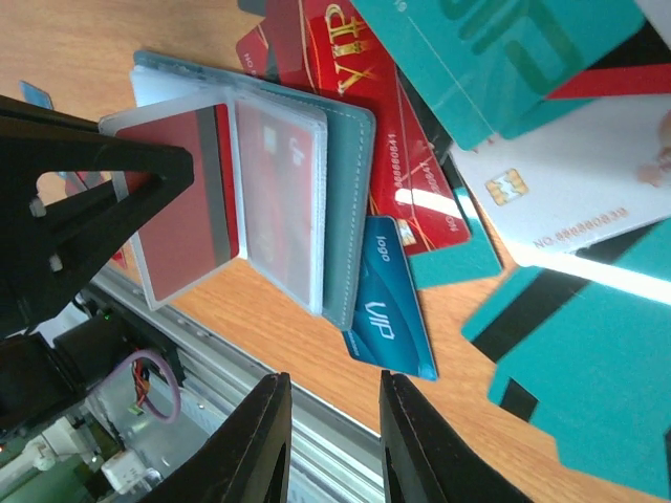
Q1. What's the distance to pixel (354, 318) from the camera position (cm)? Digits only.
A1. 21

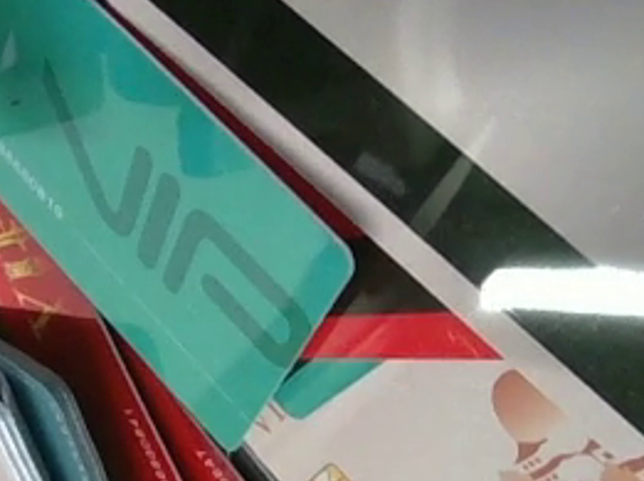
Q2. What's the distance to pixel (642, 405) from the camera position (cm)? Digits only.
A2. 11

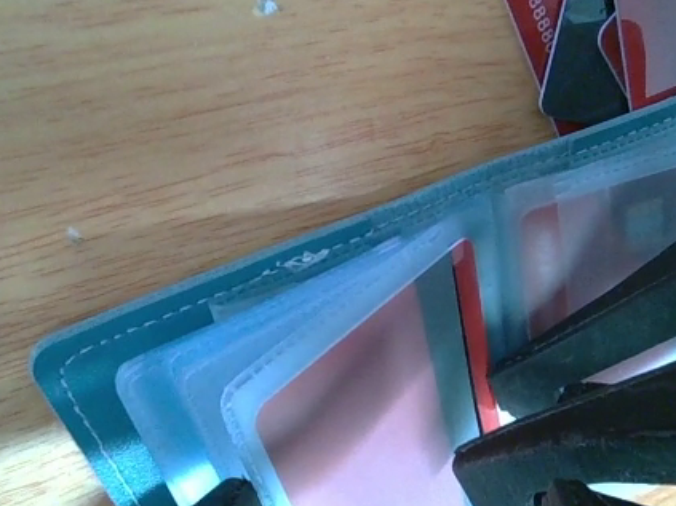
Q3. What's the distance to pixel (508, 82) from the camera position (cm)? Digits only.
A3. 11

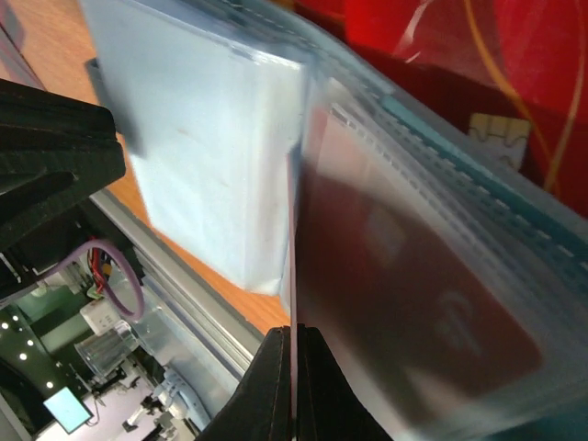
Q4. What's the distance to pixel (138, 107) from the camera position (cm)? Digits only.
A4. 10

